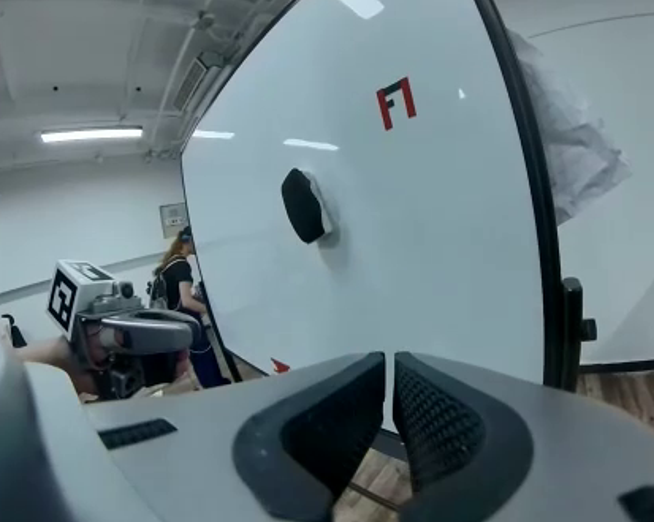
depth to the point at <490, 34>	149 mm
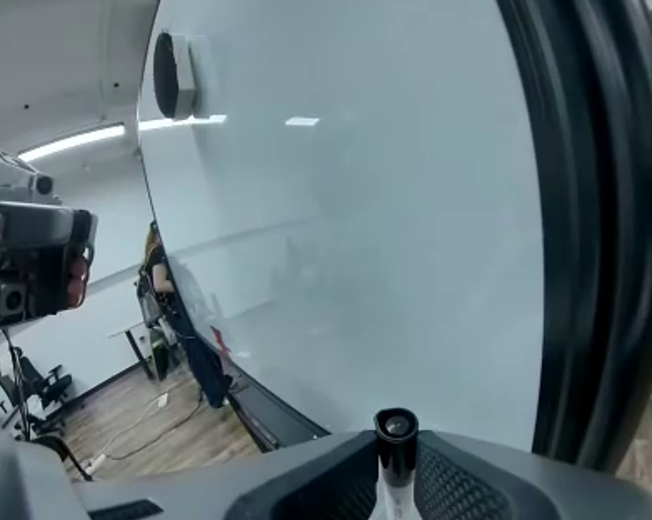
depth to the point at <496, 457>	51 mm
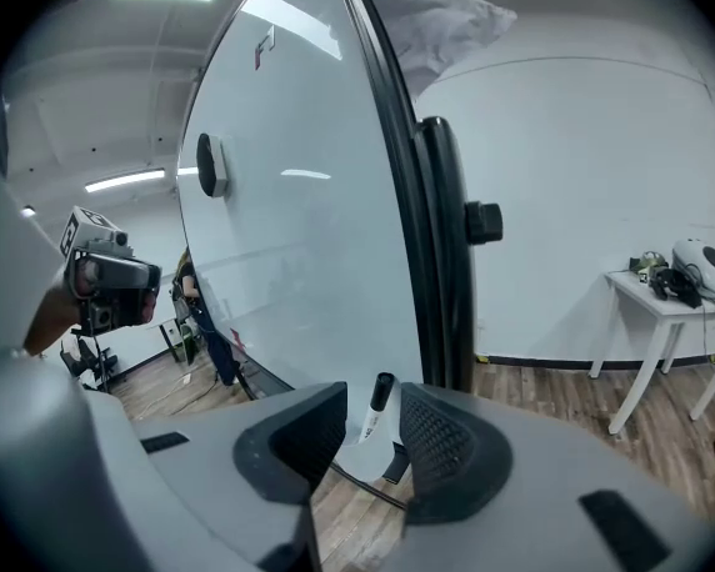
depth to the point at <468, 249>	90 mm
